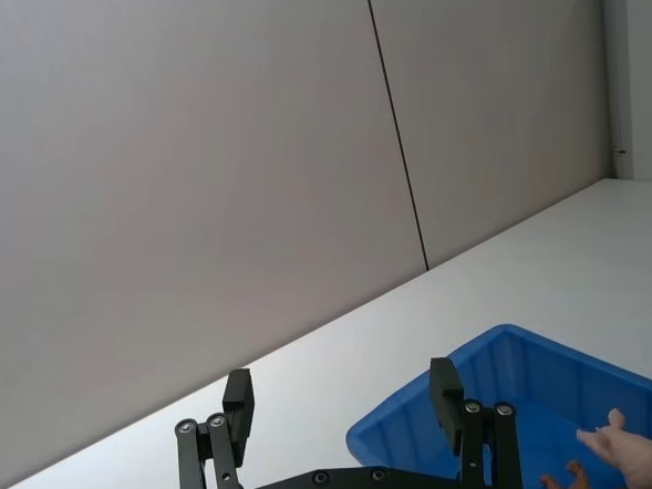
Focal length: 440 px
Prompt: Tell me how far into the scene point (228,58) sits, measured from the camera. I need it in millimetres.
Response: 472 millimetres

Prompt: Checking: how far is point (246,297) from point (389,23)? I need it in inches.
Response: 15 inches

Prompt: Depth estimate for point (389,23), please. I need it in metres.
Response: 0.55 metres

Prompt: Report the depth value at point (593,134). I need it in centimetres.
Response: 76 centimetres

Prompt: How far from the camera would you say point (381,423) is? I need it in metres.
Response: 0.31 metres

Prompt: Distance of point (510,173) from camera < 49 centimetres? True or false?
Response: false

